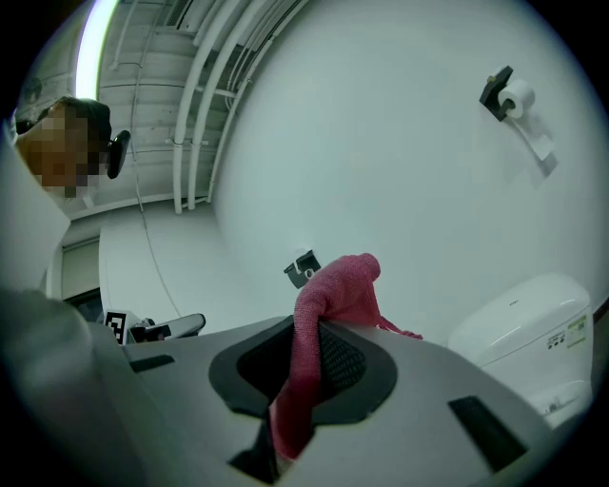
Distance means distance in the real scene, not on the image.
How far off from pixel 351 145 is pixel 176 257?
1901 mm

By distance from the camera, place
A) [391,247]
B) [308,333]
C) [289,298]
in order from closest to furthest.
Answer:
[308,333] < [391,247] < [289,298]

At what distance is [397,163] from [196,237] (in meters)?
2.03

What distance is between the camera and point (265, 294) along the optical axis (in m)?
1.23

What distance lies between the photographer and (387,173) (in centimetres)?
44.5

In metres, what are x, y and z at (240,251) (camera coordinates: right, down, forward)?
(-0.676, 0.072, 1.404)

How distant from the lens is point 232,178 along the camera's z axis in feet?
4.06

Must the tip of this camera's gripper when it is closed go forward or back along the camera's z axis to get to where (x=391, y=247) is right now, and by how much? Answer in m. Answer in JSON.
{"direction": "forward", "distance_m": 0.388}

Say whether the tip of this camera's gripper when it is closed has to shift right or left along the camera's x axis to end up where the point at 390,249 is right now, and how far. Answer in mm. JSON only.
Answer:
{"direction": "right", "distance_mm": 327}

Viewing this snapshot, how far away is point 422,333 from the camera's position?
1.470ft

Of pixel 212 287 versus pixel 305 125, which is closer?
pixel 305 125

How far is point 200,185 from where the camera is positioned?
1.62 meters

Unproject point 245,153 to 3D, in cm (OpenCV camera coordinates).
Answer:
(-49.0, -74.6, 101.2)

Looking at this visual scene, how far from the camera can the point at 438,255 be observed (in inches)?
15.21

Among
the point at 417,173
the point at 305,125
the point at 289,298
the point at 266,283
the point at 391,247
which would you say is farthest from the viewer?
the point at 266,283

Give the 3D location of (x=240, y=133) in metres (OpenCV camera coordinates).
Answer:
(-0.584, -0.989, 1.026)

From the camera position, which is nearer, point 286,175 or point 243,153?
point 286,175

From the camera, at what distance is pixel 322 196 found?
0.65 metres

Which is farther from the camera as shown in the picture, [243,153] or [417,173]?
[243,153]

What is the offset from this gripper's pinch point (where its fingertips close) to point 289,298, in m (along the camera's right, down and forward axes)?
(-0.110, 0.334, 0.892)

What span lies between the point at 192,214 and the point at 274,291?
1.60m

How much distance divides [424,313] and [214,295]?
67.97 inches

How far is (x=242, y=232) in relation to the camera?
127.5 centimetres

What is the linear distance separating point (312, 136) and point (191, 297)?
5.644ft

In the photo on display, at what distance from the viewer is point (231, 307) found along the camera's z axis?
136.7cm

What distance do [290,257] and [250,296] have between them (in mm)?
939

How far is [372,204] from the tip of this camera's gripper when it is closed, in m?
0.52
